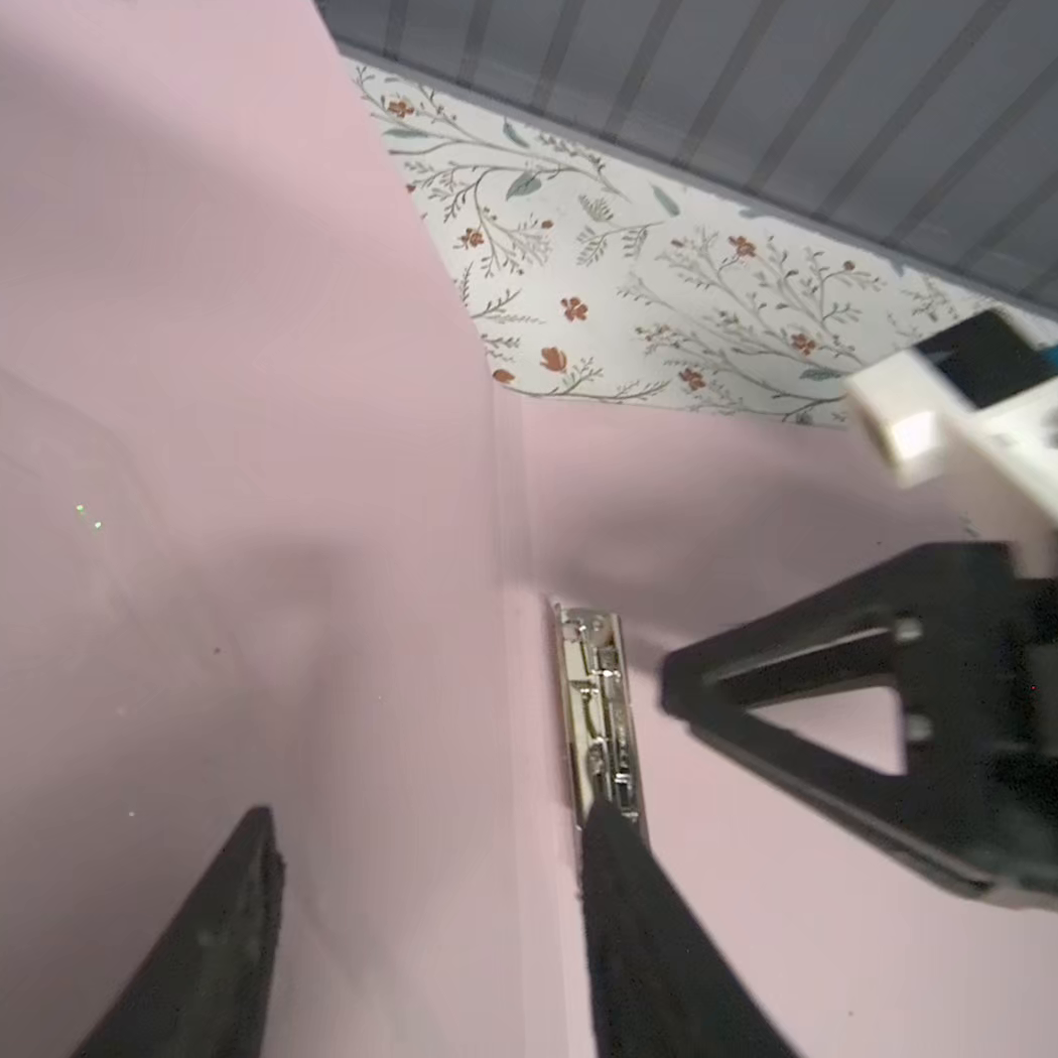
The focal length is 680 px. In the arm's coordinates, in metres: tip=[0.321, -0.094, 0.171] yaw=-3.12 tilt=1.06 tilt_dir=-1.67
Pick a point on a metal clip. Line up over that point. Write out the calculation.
Metal clip: at (600, 718)
Going straight down, the gripper lands at: (322, 898)
Gap right in the picture: about 0.104 m
Gap up in the picture: about 0.057 m
Picture right, in the arm's axes = (cos(yaw), sin(yaw)) = (cos(-3.12), sin(-3.12)) = (-1.000, -0.022)
Picture up, in the arm's axes = (-sin(yaw), cos(yaw)) = (0.022, -1.000)
Move = gap right * picture right + gap up * picture up = 0.104 * (-1.000, -0.022) + 0.057 * (0.022, -1.000) = (-0.103, -0.059) m
Goal = tip + move = (0.321, -0.094) + (-0.103, -0.059) = (0.218, -0.153) m
Distance to move = sqrt((-0.103)^2 + (-0.059)^2) = 0.119 m
Lined up to begin with (within 0.02 m)? 0.119 >= 0.02, so no
